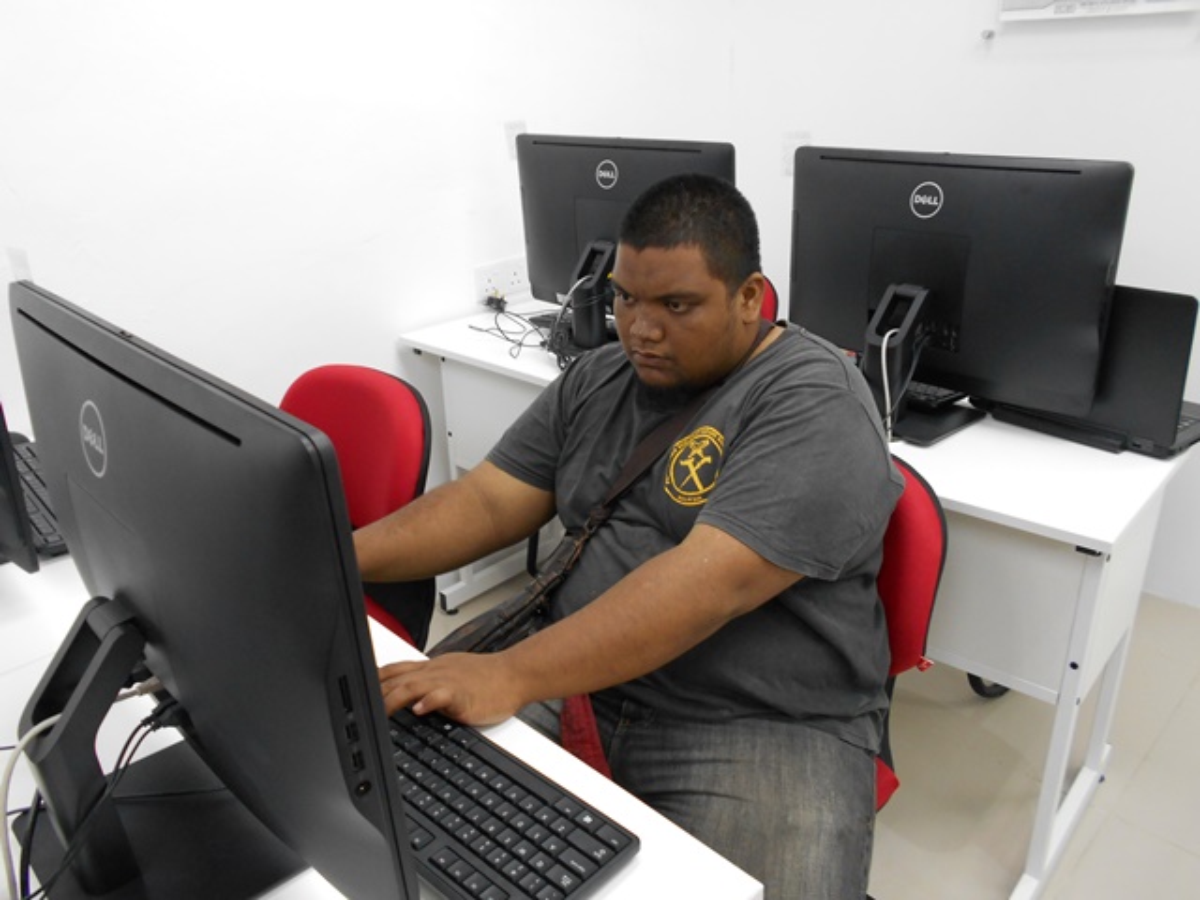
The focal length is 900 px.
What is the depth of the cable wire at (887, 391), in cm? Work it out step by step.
Edges: (895, 327), (888, 441)
Physical span ≈ 18.2 cm
Span in pixels = sqrt((895 - 888)^2 + (441 - 327)^2) = 114 px
Distance = focal length * physical span / span in pixels = 900 * 18.2 / 114 = 143.7 cm
